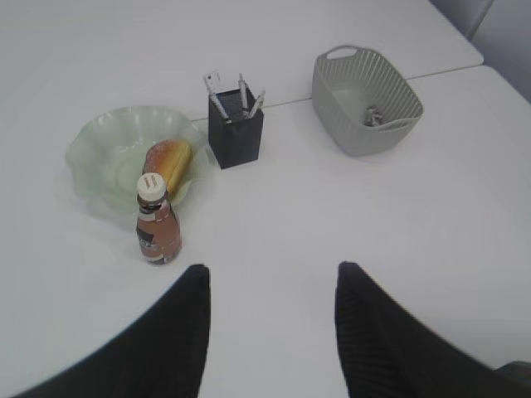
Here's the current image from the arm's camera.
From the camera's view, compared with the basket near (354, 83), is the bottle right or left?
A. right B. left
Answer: B
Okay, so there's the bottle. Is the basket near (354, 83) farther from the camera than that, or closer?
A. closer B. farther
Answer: B
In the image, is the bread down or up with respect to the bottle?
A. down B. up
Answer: B
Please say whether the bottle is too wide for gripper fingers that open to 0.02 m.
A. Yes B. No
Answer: A
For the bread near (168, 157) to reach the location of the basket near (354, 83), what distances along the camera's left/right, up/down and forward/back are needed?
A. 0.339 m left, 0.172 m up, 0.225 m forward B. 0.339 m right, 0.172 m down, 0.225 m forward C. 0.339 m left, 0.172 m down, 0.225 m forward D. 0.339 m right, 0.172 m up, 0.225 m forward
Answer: D
